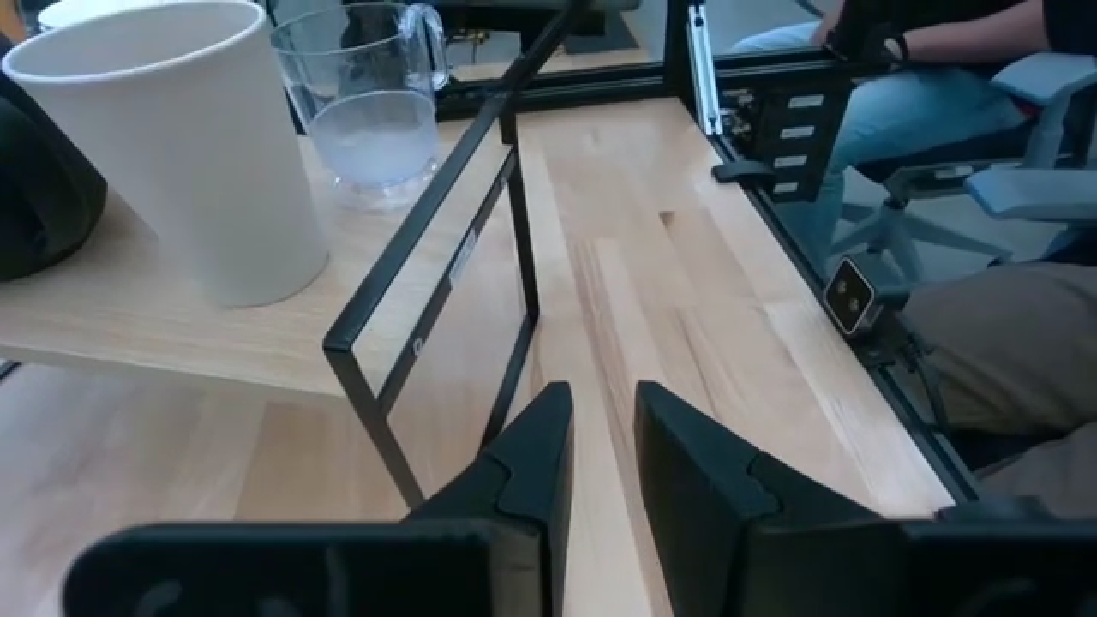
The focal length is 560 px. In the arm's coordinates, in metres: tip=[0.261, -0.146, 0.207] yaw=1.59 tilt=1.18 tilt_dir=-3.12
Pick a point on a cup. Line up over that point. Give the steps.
Cup: at (155, 83)
Going straight down, the gripper lands: below the image
Offset right in the image ≈ -0.132 m
Offset up in the image ≈ 0.105 m
Image right, in the arm's axes = (cos(yaw), sin(yaw)) = (cos(1.59), sin(1.59)) = (-0.019, 1.000)
Image up, in the arm's axes = (-sin(yaw), cos(yaw)) = (-1.000, -0.019)
Move = offset right * image right + offset up * image up = -0.132 * (-0.019, 1.000) + 0.105 * (-1.000, -0.019) = (-0.102, -0.134) m
Goal = tip + move = (0.261, -0.146) + (-0.102, -0.134) = (0.159, -0.280) m
Distance to move = sqrt((-0.102)^2 + (-0.134)^2) = 0.168 m
Lined up before the move (within 0.02 m)? 0.168 >= 0.02, so no
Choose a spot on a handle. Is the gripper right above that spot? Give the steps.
Handle: at (436, 48)
Going straight down, the gripper lands: below the image
Offset right in the image ≈ -0.075 m
Offset up in the image ≈ 0.255 m
Image right, in the arm's axes = (cos(yaw), sin(yaw)) = (cos(1.59), sin(1.59)) = (-0.019, 1.000)
Image up, in the arm's axes = (-sin(yaw), cos(yaw)) = (-1.000, -0.019)
Move = offset right * image right + offset up * image up = -0.075 * (-0.019, 1.000) + 0.255 * (-1.000, -0.019) = (-0.254, -0.080) m
Goal = tip + move = (0.261, -0.146) + (-0.254, -0.080) = (0.007, -0.226) m
Distance to move = sqrt((-0.254)^2 + (-0.080)^2) = 0.266 m
Lined up (within 0.02 m)? 0.266 >= 0.02, so no
